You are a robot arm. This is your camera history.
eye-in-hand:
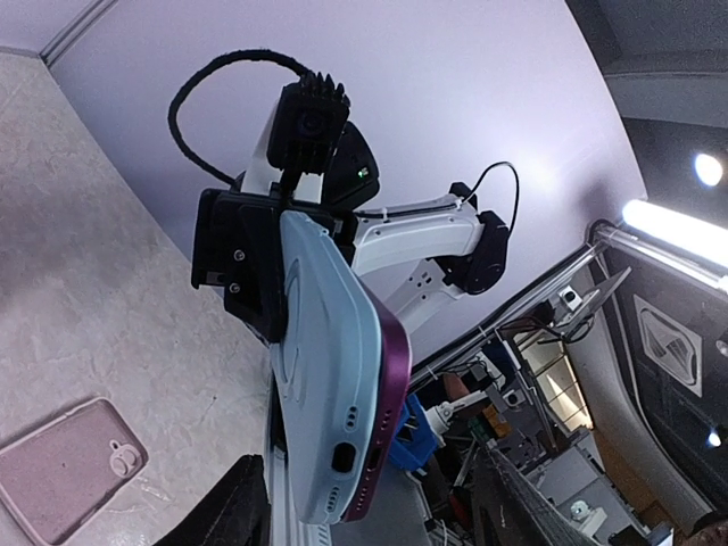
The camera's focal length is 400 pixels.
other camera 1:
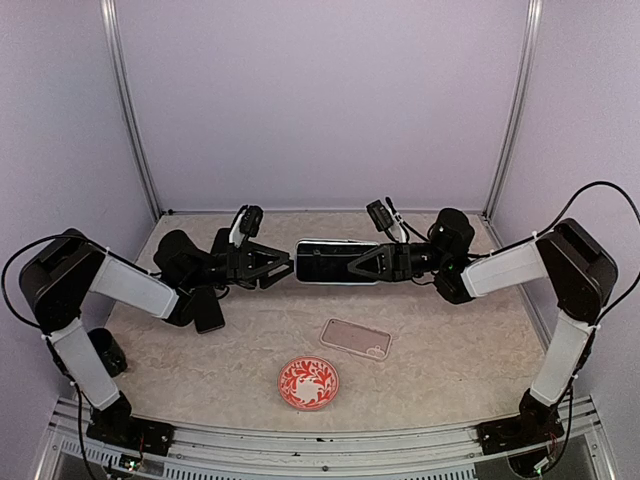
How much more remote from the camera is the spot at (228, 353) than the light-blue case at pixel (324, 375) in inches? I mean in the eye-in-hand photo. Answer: 19.0 inches.
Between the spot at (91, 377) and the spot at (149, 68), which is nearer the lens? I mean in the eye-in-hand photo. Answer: The spot at (91, 377).
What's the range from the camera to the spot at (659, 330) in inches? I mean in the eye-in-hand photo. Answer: 124.8 inches.
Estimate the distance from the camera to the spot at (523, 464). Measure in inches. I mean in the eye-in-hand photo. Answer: 132.2 inches.
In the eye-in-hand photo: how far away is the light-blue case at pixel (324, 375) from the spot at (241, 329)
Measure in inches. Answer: 24.5 inches.
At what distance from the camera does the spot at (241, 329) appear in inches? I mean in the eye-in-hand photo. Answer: 26.8 inches.
